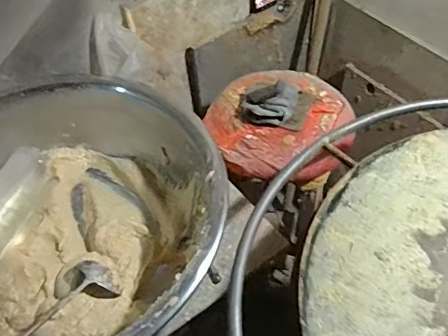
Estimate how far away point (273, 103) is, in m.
0.998
